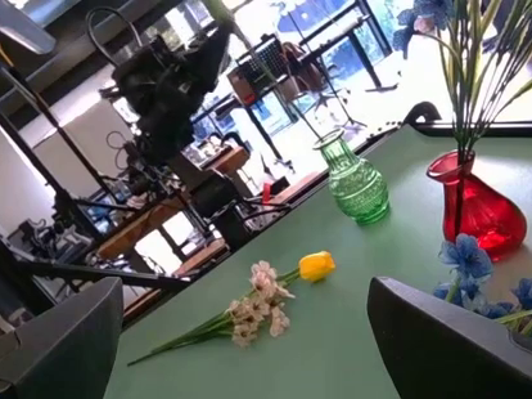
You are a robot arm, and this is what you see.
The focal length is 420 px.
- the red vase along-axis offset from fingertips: 26.2 cm
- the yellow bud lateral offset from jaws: right by 11.7 cm
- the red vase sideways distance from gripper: right by 24.2 cm
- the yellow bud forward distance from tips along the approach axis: 38.9 cm
